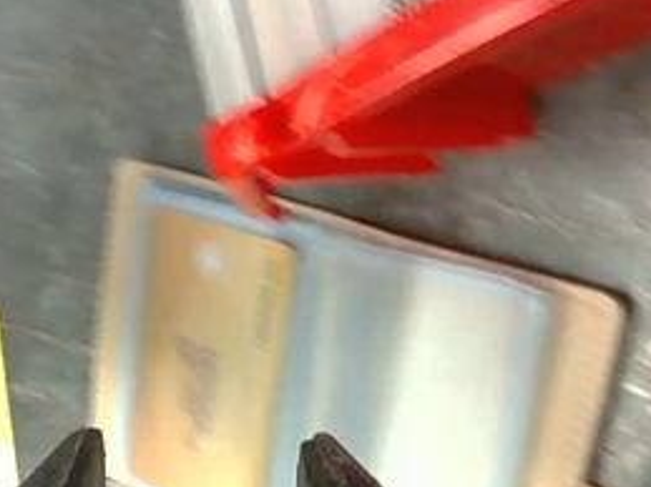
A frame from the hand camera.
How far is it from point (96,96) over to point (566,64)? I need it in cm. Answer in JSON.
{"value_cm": 16.8}
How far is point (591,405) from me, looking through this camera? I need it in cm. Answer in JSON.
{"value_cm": 21.0}
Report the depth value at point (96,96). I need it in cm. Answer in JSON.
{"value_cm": 31.7}
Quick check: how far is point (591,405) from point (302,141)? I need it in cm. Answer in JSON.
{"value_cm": 9.3}
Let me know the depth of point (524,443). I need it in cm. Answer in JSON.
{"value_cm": 22.1}
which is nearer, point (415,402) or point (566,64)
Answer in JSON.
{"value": "point (566,64)"}
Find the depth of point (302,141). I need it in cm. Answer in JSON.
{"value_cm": 15.8}
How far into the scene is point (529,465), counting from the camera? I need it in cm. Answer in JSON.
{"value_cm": 22.0}
